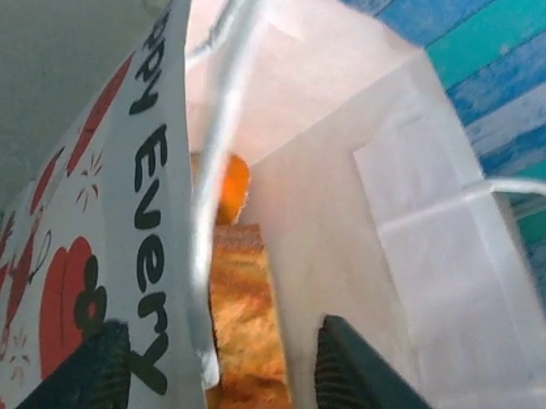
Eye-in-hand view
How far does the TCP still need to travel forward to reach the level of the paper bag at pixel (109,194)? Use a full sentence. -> Along the gripper's pointing direction, the paper bag at pixel (109,194) lies ahead of the fingertips by 61 millimetres.
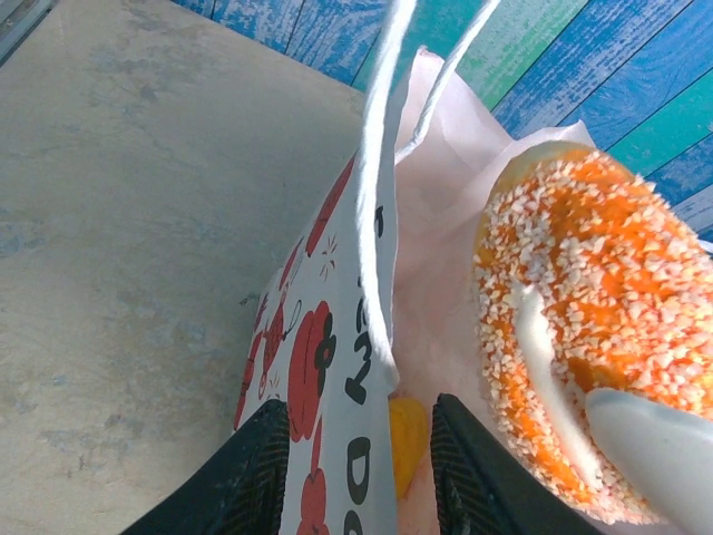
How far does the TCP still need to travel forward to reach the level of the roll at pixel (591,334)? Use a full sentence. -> Along the gripper's pointing direction, the roll at pixel (591,334) lies ahead of the fingertips by 7 millimetres.
